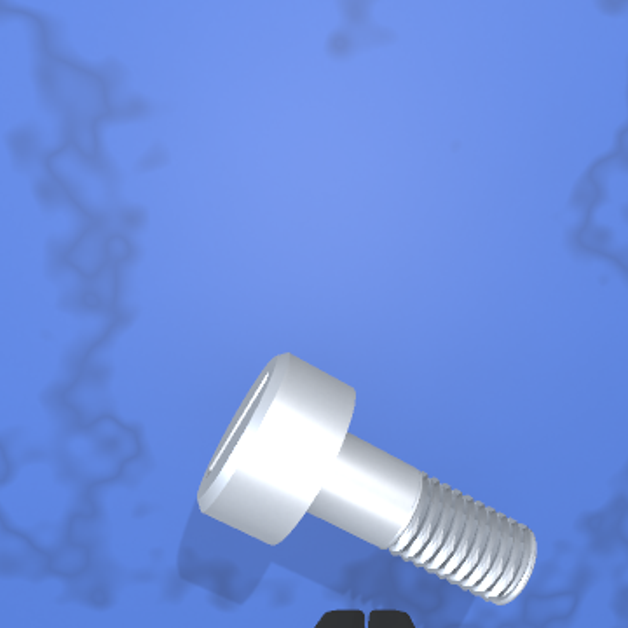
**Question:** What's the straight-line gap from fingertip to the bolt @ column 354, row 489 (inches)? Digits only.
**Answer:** 0.9

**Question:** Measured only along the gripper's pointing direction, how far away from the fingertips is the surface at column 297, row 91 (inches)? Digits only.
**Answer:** 2.1

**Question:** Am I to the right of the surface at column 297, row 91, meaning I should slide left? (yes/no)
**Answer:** yes

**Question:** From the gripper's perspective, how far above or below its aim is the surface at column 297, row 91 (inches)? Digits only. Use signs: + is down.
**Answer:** -2.7

